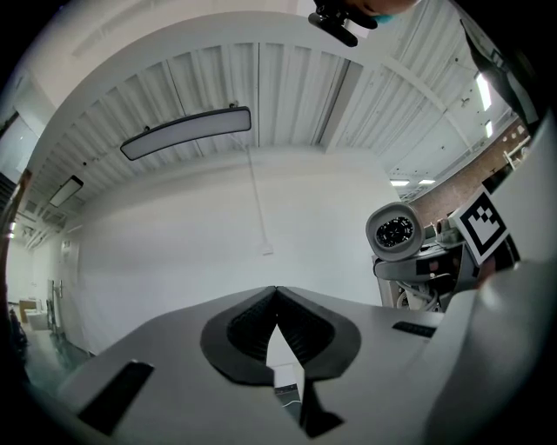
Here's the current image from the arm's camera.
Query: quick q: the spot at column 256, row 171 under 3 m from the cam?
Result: yes
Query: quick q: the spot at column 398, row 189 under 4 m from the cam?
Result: yes
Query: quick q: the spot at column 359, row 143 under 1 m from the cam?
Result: no
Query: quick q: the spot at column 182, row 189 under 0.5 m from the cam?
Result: no
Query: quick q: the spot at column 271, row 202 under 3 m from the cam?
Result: yes
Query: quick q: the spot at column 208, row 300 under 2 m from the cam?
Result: yes
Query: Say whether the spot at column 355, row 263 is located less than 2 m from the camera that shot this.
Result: yes
